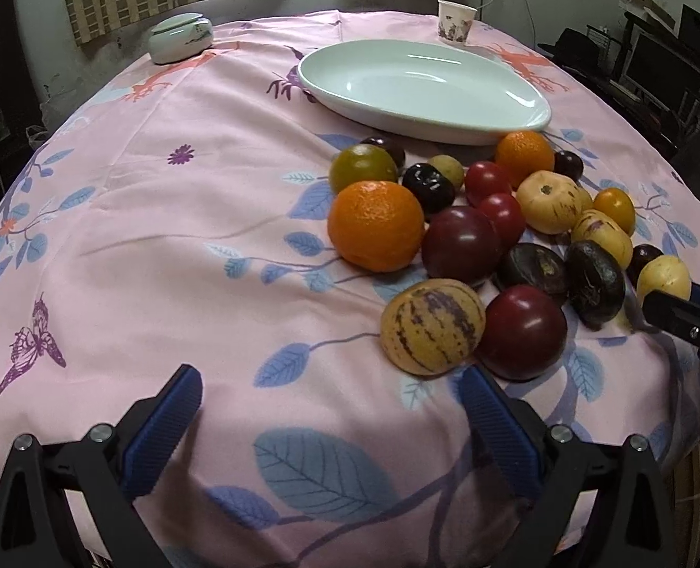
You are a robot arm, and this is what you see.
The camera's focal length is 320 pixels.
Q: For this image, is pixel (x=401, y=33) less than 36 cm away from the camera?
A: Nope.
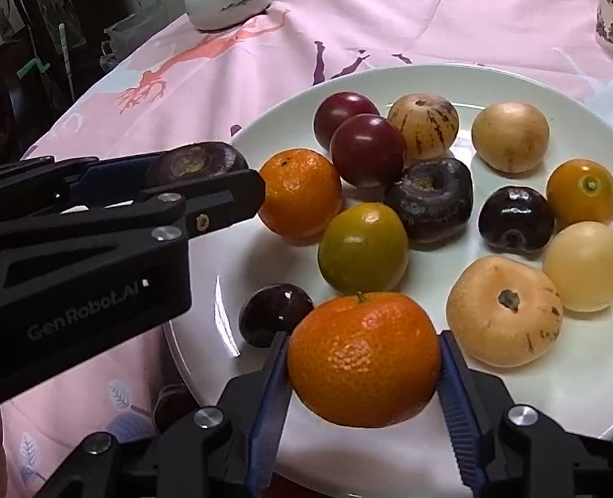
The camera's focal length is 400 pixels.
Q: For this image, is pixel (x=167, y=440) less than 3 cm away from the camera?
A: Nope.
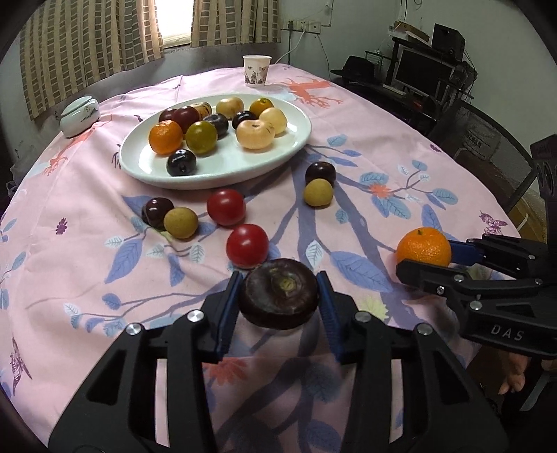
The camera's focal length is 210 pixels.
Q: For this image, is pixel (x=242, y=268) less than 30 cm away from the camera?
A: Yep.
